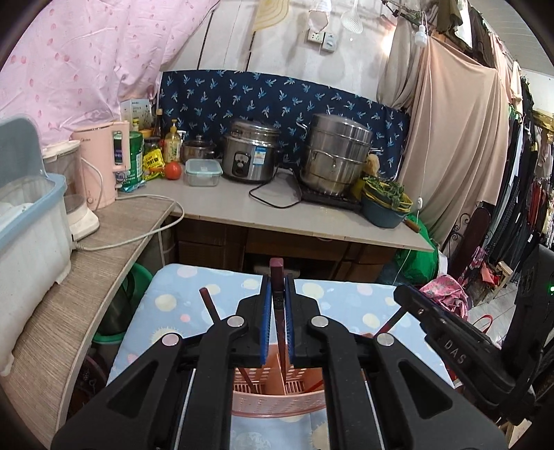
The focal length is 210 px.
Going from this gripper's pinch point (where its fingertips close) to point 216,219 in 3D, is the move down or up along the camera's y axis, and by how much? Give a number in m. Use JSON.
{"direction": "up", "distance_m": 0.048}

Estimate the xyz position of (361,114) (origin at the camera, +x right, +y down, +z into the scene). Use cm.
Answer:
(46.9, -61.5, 101.4)

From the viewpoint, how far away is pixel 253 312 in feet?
0.280

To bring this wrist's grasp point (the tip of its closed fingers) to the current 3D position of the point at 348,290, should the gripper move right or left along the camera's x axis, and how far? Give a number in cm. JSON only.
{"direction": "right", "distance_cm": 18.2}

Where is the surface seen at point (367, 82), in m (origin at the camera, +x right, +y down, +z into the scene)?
(0.556, -0.873, 1.016)

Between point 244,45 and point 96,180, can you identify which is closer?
point 96,180

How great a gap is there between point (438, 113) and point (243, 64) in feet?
3.731

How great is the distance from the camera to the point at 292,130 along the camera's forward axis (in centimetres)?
106.2

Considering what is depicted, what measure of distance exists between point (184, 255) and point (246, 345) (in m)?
0.862

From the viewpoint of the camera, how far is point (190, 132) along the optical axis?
1049 mm

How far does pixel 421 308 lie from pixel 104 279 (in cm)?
47.2

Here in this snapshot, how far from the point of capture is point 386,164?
1054 millimetres

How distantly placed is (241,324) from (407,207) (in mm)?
887

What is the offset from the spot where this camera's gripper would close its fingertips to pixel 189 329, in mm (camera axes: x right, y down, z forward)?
(-163, 160, 203)

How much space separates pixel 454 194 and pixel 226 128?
1447mm

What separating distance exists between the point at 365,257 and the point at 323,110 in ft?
2.534

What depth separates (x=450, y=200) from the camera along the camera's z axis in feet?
3.428

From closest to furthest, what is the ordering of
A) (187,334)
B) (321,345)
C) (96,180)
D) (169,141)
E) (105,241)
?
(321,345)
(187,334)
(105,241)
(96,180)
(169,141)

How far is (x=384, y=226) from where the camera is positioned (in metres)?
0.825

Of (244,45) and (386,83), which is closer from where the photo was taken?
(244,45)

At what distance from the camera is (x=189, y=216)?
2.011ft

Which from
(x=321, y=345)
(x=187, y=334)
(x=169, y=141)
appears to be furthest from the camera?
(x=169, y=141)

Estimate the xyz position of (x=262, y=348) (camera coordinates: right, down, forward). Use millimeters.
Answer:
(-5, 43, 65)

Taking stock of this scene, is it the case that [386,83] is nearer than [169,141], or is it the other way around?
[169,141]

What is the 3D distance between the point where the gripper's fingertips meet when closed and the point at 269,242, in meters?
0.662

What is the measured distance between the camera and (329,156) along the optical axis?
760 millimetres

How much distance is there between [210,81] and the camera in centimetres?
88.8
